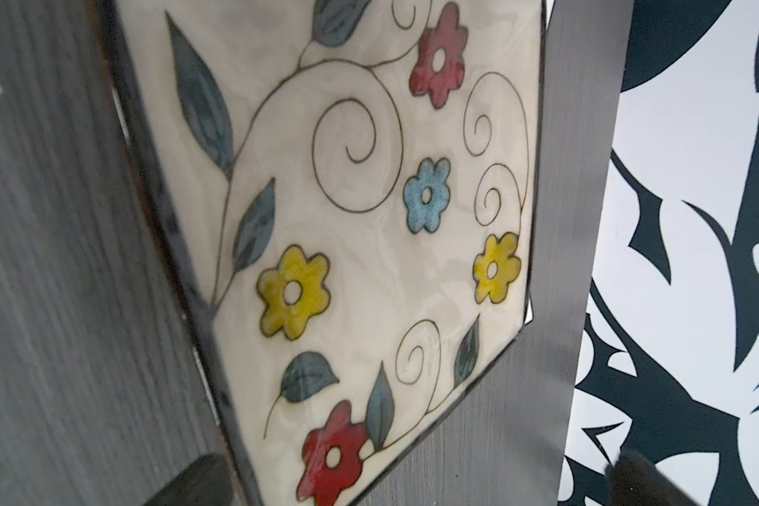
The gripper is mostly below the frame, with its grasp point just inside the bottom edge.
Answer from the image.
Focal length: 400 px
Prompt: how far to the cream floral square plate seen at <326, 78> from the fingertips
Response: I'd put it at 12.2 cm.

